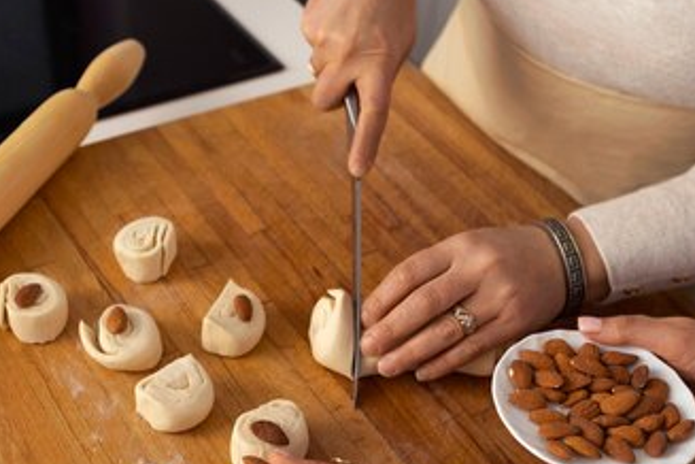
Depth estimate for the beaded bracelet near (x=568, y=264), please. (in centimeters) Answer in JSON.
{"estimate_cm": 112.6}
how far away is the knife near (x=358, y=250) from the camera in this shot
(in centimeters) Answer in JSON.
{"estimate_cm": 108.3}
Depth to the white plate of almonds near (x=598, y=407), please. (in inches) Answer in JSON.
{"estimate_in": 40.8}
